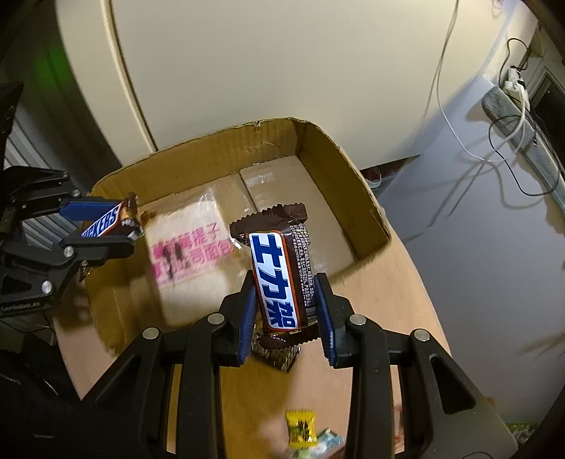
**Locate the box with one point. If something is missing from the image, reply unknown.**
x=339, y=184

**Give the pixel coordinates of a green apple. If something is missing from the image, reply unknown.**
unknown

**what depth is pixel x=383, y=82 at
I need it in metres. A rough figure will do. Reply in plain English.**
0.24 metres.

